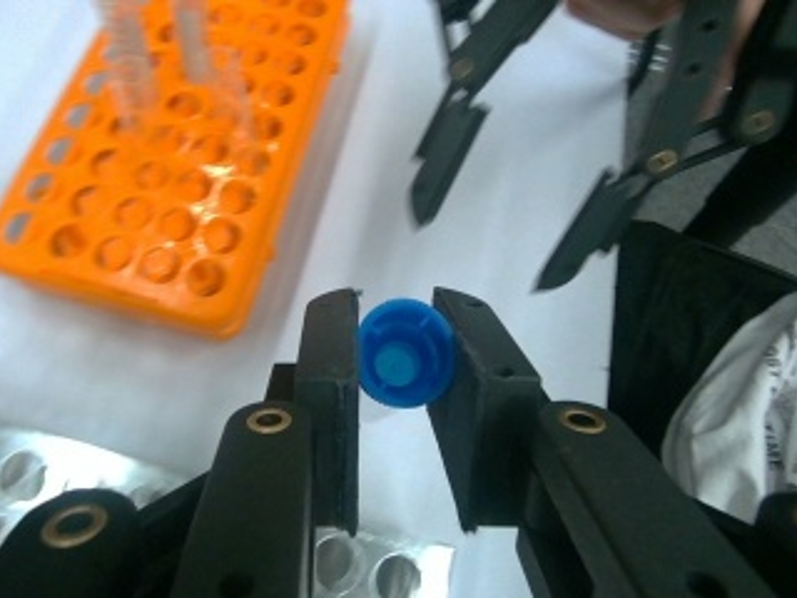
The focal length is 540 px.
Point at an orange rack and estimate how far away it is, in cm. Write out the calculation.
Position in the image: (135, 218)
Opposite edges: (59, 98), (293, 177)
Apparent span = sqrt((293 - 59)^2 + (177 - 98)^2) = 247 px
Real span: about 12.8 cm
Distance from the camera = focal length * real span / apparent span = 540 * 12.8 / 247 = 28.0 cm
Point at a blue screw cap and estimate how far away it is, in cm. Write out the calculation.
Position in the image: (404, 330)
Opposite edges: (407, 300), (407, 407)
Apparent span = 407 - 300 = 107 px
Real span: about 1.8 cm
Distance from the camera = focal length * real span / apparent span = 540 * 1.8 / 107 = 9.1 cm
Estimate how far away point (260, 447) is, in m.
0.066
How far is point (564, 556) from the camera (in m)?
0.066
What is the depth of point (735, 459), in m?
0.350
